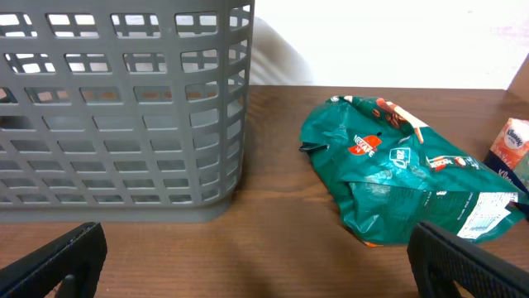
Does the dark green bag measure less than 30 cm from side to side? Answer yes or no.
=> Yes
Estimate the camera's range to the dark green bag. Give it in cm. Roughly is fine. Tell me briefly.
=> Estimated at 24 cm.
